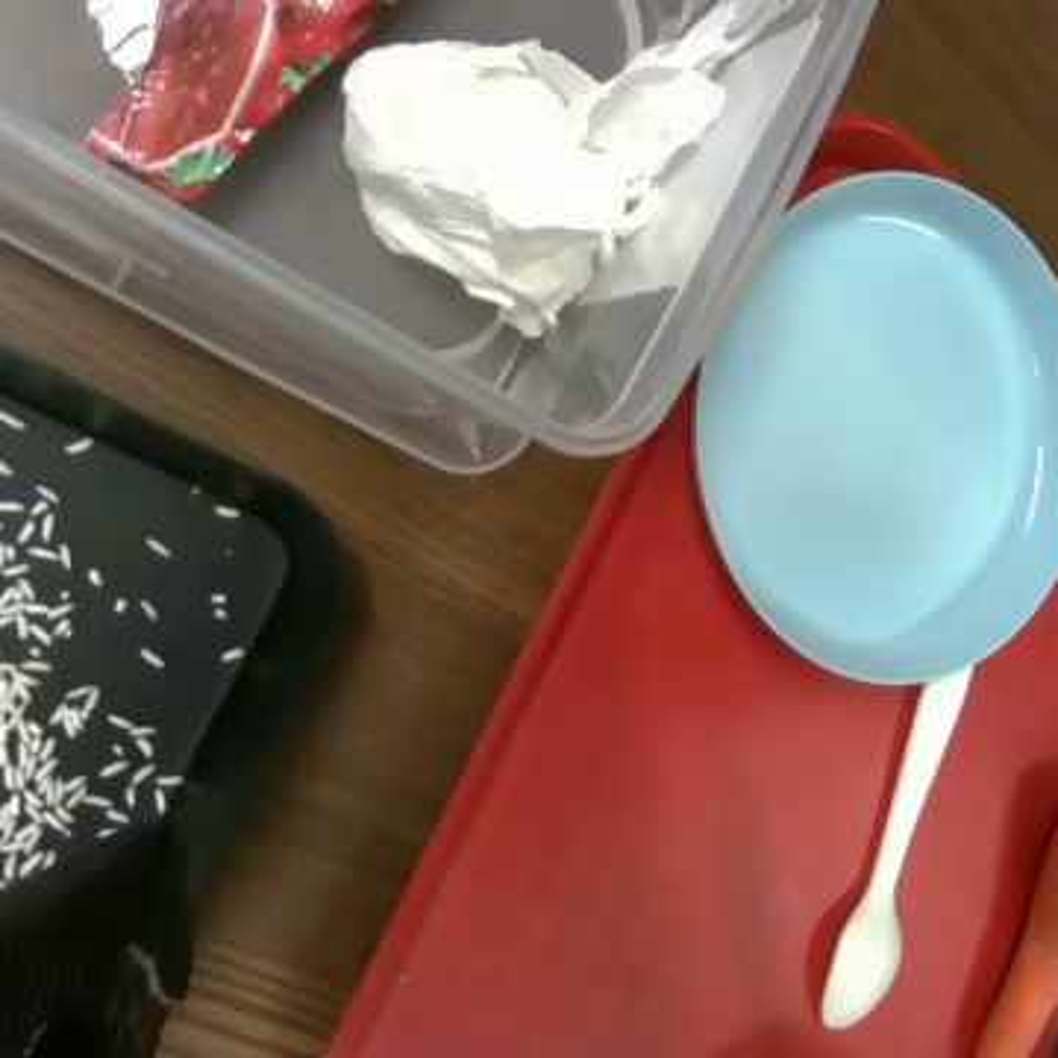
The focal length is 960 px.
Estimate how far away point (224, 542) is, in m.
0.263
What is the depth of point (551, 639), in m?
0.309
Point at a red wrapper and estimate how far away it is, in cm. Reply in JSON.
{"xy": [242, 48], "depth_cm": 24.5}
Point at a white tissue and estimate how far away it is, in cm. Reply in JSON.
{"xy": [512, 157], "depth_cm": 24.4}
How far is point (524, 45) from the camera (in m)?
0.248
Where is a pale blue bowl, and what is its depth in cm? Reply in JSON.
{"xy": [897, 427], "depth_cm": 36.5}
